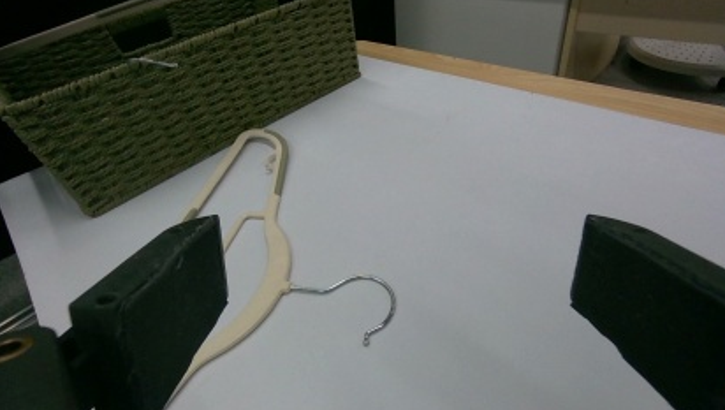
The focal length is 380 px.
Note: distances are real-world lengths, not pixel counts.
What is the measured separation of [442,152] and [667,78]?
1.748 metres

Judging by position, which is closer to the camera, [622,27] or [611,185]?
[611,185]

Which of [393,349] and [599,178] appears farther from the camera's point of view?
[599,178]

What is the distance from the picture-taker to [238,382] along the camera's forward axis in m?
0.225

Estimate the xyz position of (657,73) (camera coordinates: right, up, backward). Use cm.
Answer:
(125.4, 56.2, -161.2)

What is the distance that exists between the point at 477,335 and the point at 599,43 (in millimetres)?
1719

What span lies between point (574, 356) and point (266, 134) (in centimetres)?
35.7

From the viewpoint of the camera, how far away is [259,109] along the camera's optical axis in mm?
454

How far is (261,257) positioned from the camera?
30.2 centimetres

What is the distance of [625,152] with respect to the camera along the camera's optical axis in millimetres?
333

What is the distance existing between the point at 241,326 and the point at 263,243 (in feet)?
0.258

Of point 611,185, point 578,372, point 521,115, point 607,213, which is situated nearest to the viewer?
point 578,372

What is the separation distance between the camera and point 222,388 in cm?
22.4

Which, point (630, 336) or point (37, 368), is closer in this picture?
point (37, 368)

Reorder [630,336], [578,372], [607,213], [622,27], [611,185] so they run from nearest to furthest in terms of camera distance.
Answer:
[630,336], [578,372], [607,213], [611,185], [622,27]

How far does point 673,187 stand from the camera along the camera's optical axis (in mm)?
292

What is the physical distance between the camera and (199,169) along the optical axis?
41.6 centimetres

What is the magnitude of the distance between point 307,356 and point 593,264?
188mm

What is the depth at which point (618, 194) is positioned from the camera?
29.6 centimetres

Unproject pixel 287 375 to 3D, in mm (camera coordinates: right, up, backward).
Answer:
(-44, -101, -225)

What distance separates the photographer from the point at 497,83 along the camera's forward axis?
1.661 feet

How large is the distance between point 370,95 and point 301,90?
8.7 cm

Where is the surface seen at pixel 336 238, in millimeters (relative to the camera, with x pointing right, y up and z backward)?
(-20, -27, -306)
